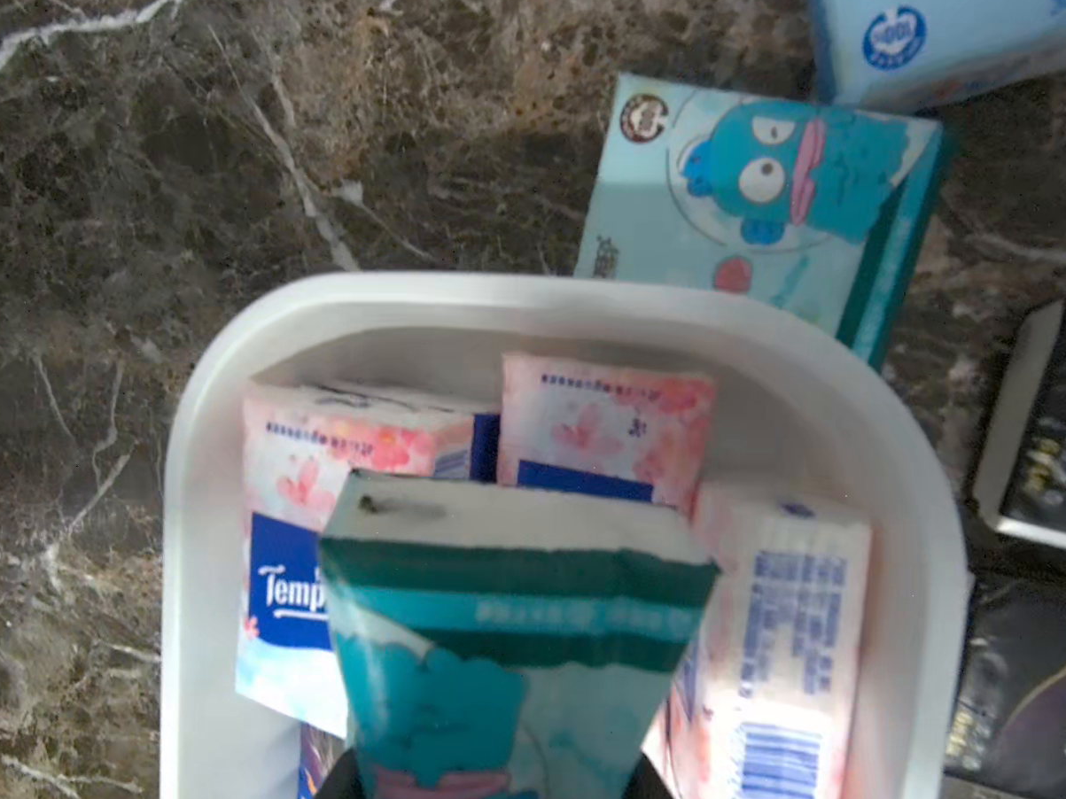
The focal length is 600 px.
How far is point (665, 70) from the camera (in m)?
0.16
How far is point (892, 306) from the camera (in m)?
0.13
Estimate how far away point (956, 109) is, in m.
0.14
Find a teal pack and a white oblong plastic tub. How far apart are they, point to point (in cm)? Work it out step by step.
Teal pack: at (754, 197), depth ~ 13.3 cm
White oblong plastic tub: at (843, 432), depth ~ 11.3 cm
Offset across the image ~ 4.9 cm
Depth offset = 13.3 - 11.3 = 2.0 cm
Total distance = sqrt(offset across the image**2 + depth offset**2) = sqrt(4.9**2 + 2.0**2) = 5.3 cm
